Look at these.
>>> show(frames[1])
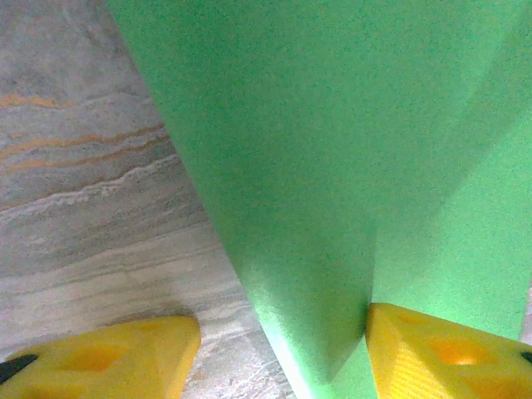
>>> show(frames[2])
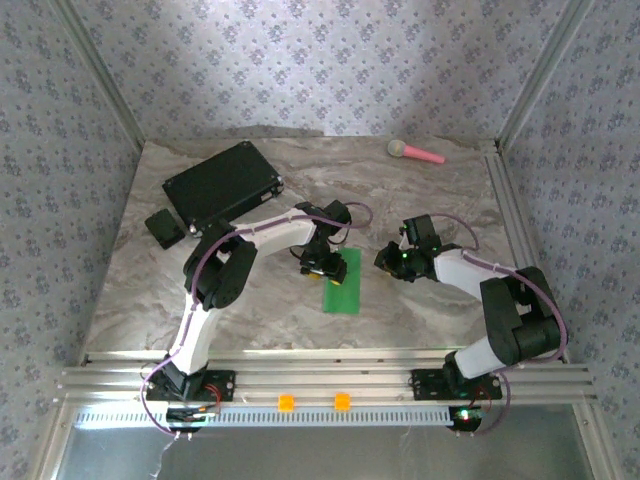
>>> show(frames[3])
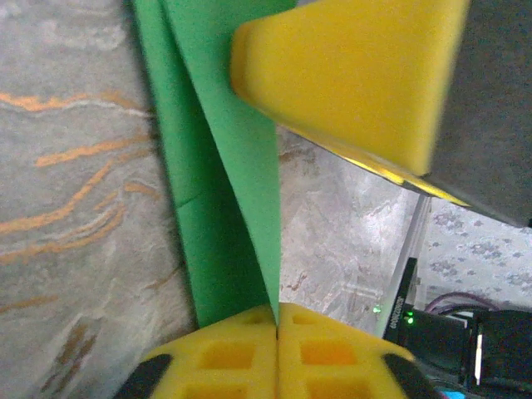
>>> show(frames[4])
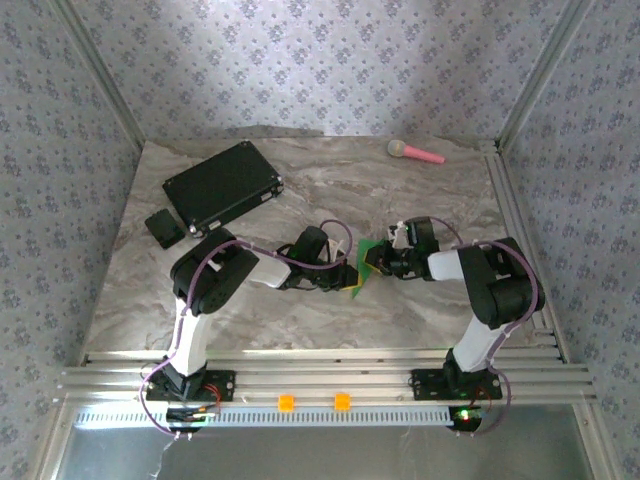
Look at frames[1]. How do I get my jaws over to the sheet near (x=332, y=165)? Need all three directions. 1.2 cm to the right / 4.8 cm up / 0.2 cm back
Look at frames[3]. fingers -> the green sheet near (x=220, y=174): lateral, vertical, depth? 1.2 cm to the left / 4.5 cm up / 0.0 cm forward
